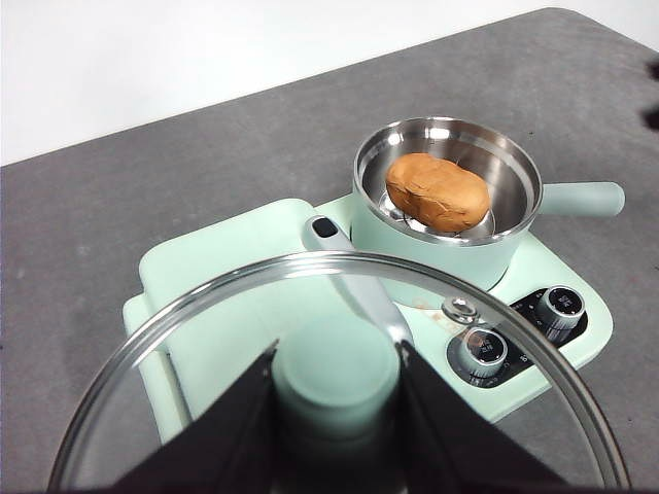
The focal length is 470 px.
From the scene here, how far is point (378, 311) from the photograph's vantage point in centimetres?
32.6

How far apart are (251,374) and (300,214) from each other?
347mm

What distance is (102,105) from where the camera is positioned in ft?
2.051

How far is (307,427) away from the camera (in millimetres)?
103

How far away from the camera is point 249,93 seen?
0.726 meters

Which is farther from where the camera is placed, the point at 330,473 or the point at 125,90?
the point at 125,90

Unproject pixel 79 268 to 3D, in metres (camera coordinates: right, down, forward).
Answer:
(-0.276, 0.022, 0.505)

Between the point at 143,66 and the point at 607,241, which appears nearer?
the point at 607,241

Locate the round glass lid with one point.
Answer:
(340, 390)

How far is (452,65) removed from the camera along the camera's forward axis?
784mm

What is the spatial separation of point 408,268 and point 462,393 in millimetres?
209

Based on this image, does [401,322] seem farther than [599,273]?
No

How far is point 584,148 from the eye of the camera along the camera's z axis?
0.647m

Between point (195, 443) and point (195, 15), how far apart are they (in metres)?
0.644

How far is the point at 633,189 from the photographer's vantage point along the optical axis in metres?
0.594

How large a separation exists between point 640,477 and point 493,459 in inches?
15.89

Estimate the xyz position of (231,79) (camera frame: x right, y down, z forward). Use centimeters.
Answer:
(-15.7, -24.9, 69.5)

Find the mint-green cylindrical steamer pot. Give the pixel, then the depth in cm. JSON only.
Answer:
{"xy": [412, 244], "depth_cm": 36.1}

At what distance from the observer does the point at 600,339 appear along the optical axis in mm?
393
